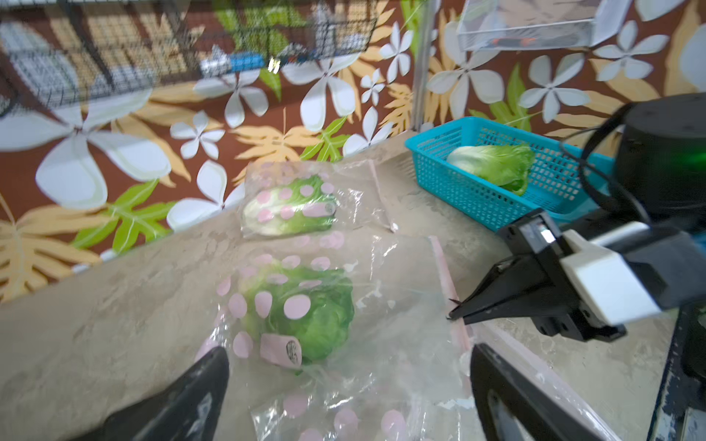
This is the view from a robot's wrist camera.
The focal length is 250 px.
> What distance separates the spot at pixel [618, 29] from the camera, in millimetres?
481 mm or so.
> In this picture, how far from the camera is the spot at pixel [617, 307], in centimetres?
I'd say 12.7 cm.
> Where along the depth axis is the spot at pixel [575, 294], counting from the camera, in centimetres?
18.5 cm or so.
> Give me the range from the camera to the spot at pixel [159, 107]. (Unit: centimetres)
Depth: 46.6 cm.
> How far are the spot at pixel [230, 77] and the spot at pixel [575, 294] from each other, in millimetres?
The distance is about 629 mm.
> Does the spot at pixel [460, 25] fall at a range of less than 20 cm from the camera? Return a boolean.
false
